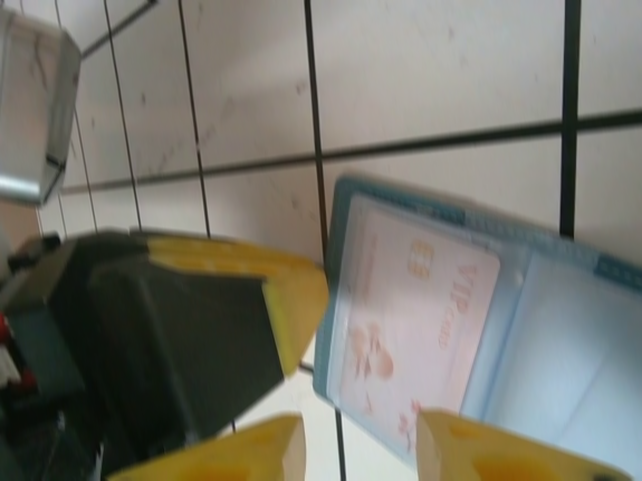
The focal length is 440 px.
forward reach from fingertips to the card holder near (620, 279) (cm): 3
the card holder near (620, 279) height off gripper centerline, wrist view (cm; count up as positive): 2
